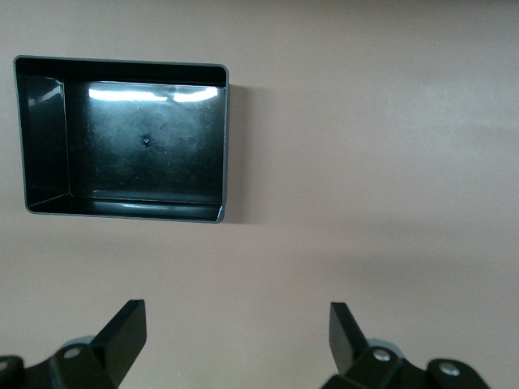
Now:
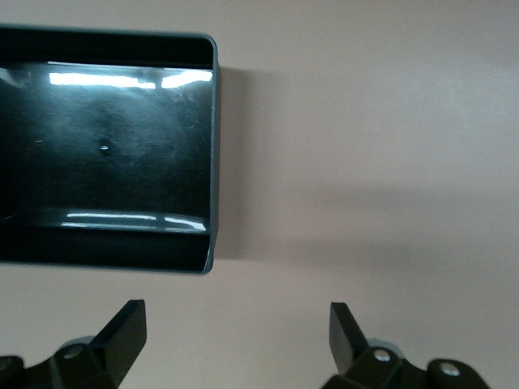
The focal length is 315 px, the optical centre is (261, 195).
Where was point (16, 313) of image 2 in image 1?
[76, 264]
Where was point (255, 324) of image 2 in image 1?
[254, 273]
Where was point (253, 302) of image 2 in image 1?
[252, 256]
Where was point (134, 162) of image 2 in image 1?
[167, 151]
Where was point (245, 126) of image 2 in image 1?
[246, 125]
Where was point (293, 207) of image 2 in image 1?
[281, 183]
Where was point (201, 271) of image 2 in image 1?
[214, 221]
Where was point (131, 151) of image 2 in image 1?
[165, 143]
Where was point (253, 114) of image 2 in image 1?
[252, 117]
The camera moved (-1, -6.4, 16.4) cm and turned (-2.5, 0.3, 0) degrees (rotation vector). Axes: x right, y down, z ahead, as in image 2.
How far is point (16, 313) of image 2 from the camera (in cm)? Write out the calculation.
In image 1: (76, 264)
Lens distortion: small
With the camera's turn undone = (76, 264) rotated by (2.5, -0.3, 0) degrees = (75, 250)
Parallax in y = 250 − 313 = -63 px
Pixels from centre = 250 − 195 = 55 px
Depth = (focal length × move down − pixels from centre × move ahead) ÷ parallax = (315 × (-6.4) − 55 × 16.4) ÷ (-63) = (-2016 − 902) ÷ (-63) = -2918 ÷ (-63) = 46.3 cm
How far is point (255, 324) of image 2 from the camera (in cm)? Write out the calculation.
In image 1: (254, 273)
Lens distortion: small
With the camera's turn undone = (254, 273) rotated by (2.5, -0.3, 0) degrees = (252, 259)
Parallax in y = 259 − 324 = -65 px
Pixels from centre = 259 − 195 = 64 px
Depth = (focal length × move down − pixels from centre × move ahead) ÷ parallax = (315 × (-6.4) − 64 × 16.4) ÷ (-65) = (-2016 − 1049.6) ÷ (-65) = -3065.6 ÷ (-65) = 47.2 cm
